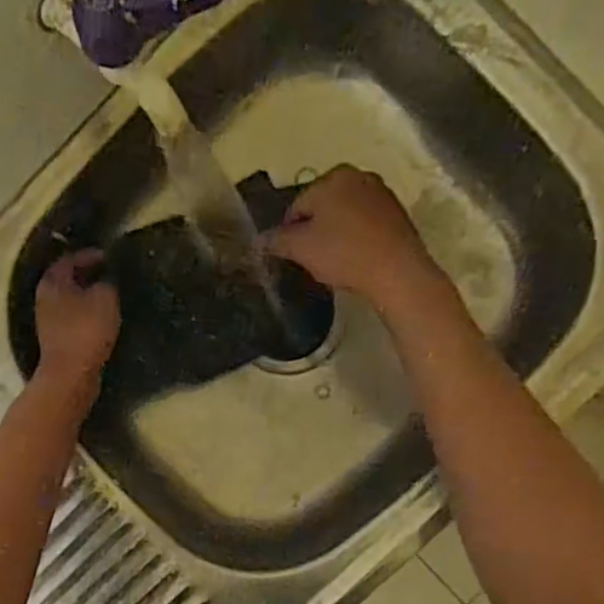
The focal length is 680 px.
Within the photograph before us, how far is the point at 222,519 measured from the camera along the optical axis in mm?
570

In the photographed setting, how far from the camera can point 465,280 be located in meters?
0.650

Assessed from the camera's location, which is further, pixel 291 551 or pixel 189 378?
pixel 189 378

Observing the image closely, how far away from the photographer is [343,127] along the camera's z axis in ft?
2.135

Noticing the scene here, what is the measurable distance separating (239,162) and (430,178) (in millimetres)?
171

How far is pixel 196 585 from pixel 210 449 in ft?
0.514

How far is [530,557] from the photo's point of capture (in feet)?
1.327

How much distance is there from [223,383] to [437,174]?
0.259 metres

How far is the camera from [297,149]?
2.172ft

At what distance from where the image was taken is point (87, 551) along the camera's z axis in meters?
0.489

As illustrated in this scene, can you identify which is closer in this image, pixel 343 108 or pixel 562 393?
pixel 562 393

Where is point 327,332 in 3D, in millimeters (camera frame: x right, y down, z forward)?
(21, 35, 658)

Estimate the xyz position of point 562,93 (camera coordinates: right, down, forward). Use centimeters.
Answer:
(17.8, -13.4, 56.3)

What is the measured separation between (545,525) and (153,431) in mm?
356

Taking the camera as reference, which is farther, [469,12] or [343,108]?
[343,108]

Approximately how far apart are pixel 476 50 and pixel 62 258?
34.8 cm

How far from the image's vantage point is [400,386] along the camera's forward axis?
638 mm

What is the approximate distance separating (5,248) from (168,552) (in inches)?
10.74

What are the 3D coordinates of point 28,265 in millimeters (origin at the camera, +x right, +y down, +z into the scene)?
(-221, -26, 542)

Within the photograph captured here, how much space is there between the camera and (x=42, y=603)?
0.478 meters

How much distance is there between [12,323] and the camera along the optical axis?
53.0cm
